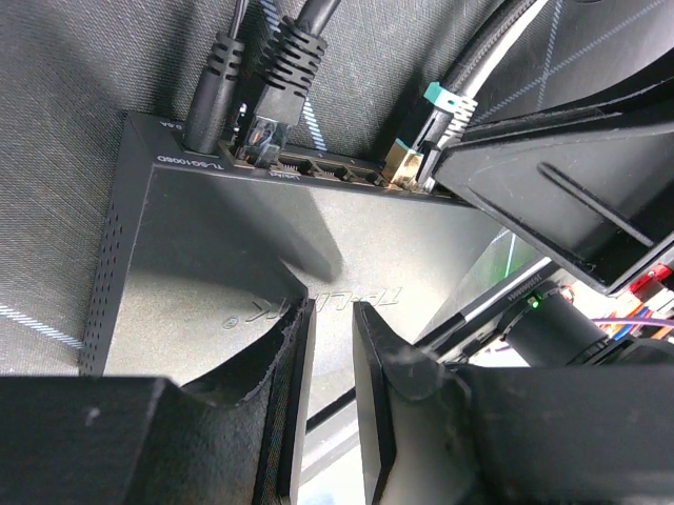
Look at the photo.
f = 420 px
| the ribbed black connector at x=279, y=105/the teal-collared connector at x=411, y=156 closer to camera | ribbed black connector |
| est. distance the teal-collared connector at x=411, y=156 to the ribbed black connector at x=279, y=105 (cm) | 5.3 |
| depth to the switch box at x=232, y=253 (cm) | 10.7 |
